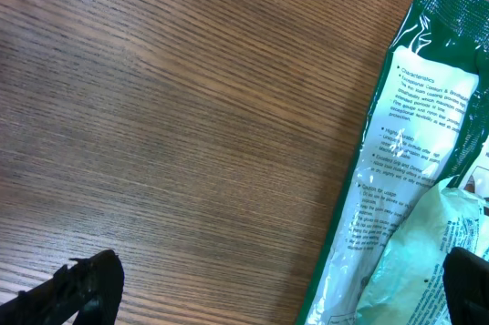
Q1. How far would my fingertips travel in a straight line to get to the green packet at <466, 47>?
a: 153 mm b: 256 mm
A1. a

